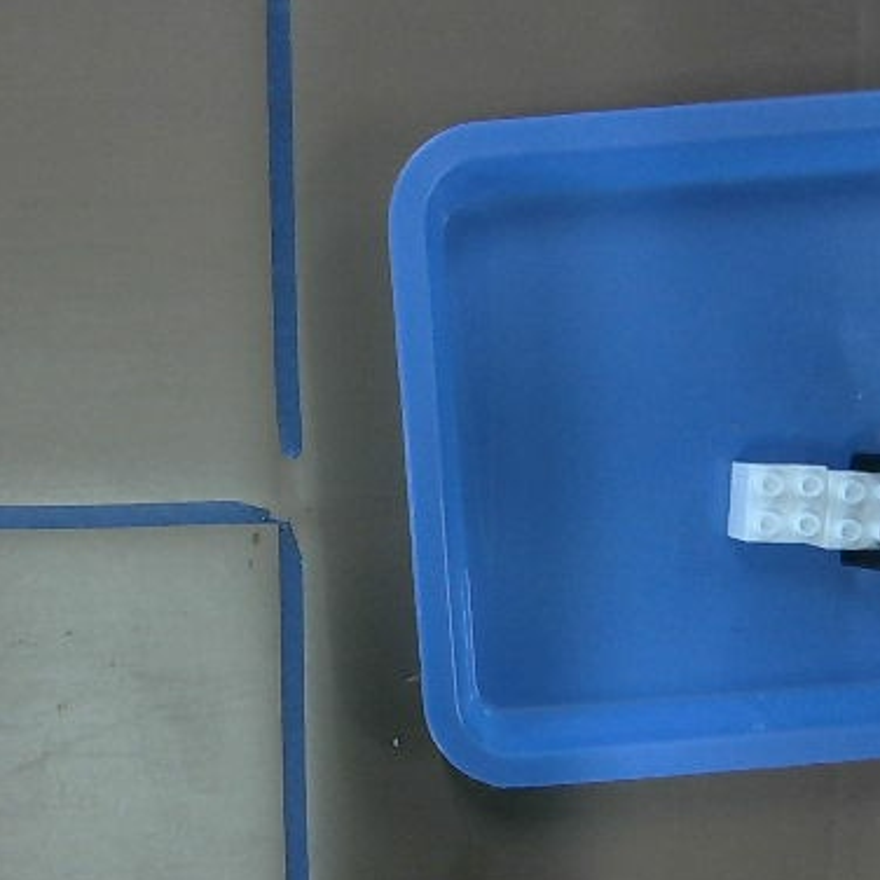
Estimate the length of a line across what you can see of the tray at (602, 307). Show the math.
Real span: about 26.5 cm
Opposite edges: (723, 103), (772, 765)
Apparent span = sqrt((772 - 723)^2 + (765 - 103)^2) = 664 px
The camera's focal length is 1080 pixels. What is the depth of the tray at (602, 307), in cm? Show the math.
Distance = focal length * real span / apparent span = 1080 * 26.5 / 664 = 43.1 cm
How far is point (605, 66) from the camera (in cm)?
44.8
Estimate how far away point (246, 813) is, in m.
0.480
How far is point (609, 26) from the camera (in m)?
0.447
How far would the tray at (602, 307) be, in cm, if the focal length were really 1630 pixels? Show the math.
Distance = focal length * real span / apparent span = 1630 * 26.5 / 664 = 65.1 cm
